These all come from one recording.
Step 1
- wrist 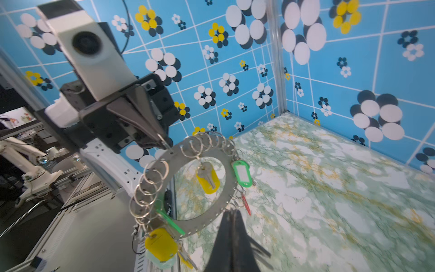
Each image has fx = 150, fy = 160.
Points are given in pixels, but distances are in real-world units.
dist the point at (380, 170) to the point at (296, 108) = 0.473 meters.
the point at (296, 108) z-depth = 0.870 meters.
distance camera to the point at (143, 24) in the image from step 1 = 0.591 meters.
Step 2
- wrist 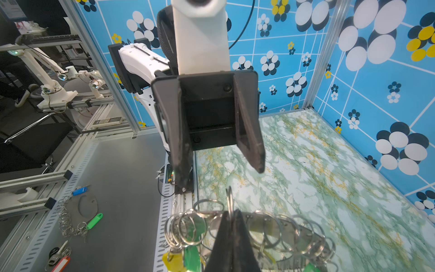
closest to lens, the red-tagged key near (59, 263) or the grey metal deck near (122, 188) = The red-tagged key.
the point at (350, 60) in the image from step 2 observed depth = 0.685 meters.
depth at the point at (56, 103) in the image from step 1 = 0.354 meters.
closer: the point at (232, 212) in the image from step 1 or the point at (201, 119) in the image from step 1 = The point at (232, 212) in the image from step 1.
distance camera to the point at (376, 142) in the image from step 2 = 0.630 meters.
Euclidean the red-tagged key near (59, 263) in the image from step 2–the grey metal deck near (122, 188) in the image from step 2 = 0.217 meters.
